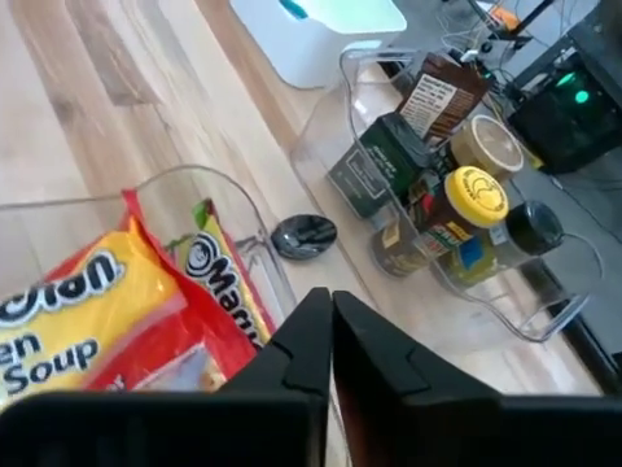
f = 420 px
Input: Which is further into the scene, the spot at [499, 26] or the spot at [275, 34]?
Output: The spot at [499, 26].
Input: Let me know the depth of the spot at [250, 236]. A rough figure will do.
Output: 0.3 m.
Input: Between the spot at [600, 191] and the spot at [592, 109], which is further from where the shot was taken?
Output: The spot at [600, 191].
Input: I'm wondering how far the spot at [499, 26] is from the spot at [600, 191]. A rough figure will do.
Output: 1.3 m.
Input: Out of the spot at [36, 371] and the spot at [612, 180], which one is the farther away?
Output: The spot at [612, 180].
Input: distance the spot at [275, 34] and the spot at [612, 180]
A rough figure will do.
Output: 3.2 m.
Input: what's the real distance the spot at [36, 371] to the spot at [592, 109]
A rough figure will do.
Output: 2.9 m.
